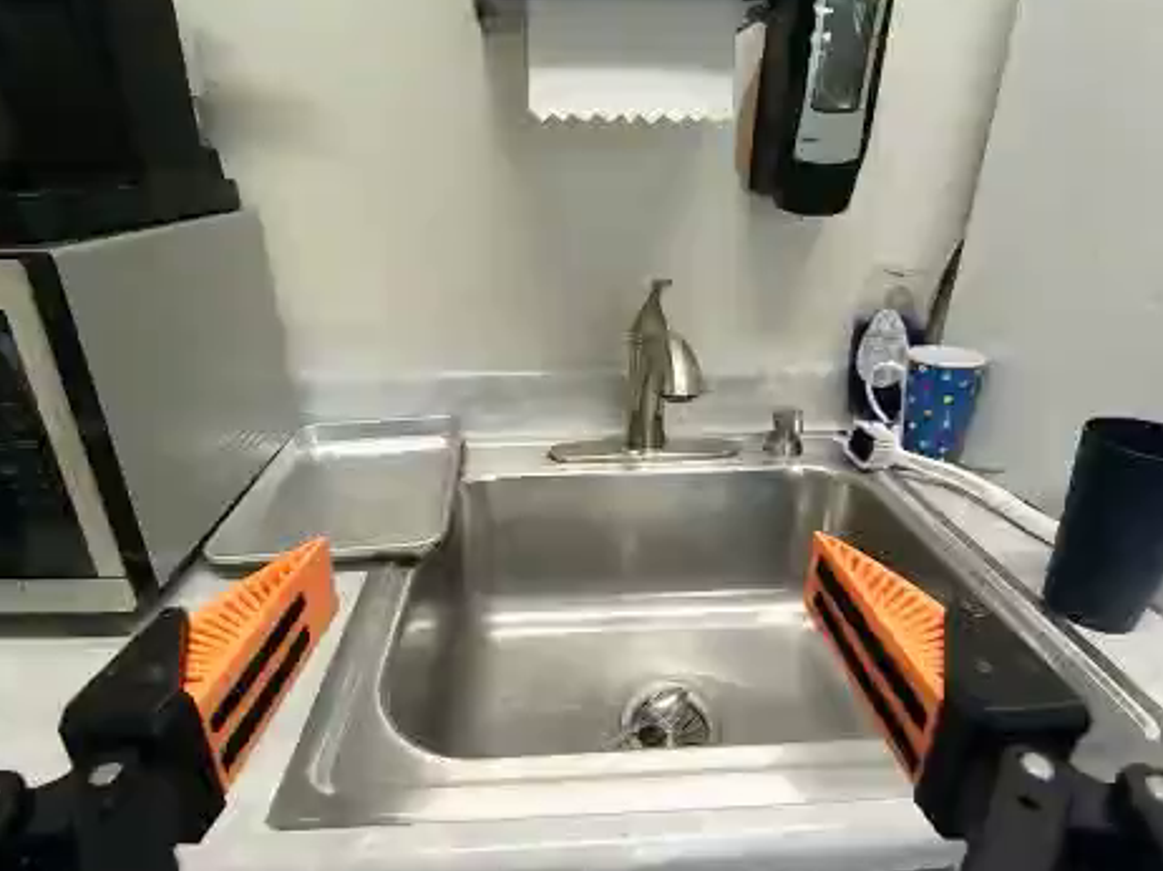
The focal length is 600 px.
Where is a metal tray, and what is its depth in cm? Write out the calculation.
Position in the image: (346, 492)
Opposite edges: (241, 497), (457, 484)
Apparent size = √((457 - 241)² + (497 - 484)²) = 216 px
Actual size ≈ 24.7 cm
Depth = focal length × actual size / apparent size = 600 × 24.7 / 216 = 68.6 cm
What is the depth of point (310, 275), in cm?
81.1
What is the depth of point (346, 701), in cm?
45.3
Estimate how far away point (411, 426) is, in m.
0.864
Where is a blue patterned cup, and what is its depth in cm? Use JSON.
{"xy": [947, 401], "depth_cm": 73.9}
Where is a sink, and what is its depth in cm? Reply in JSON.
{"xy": [592, 605], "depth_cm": 81.4}
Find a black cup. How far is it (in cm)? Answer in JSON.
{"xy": [1129, 524], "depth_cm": 46.8}
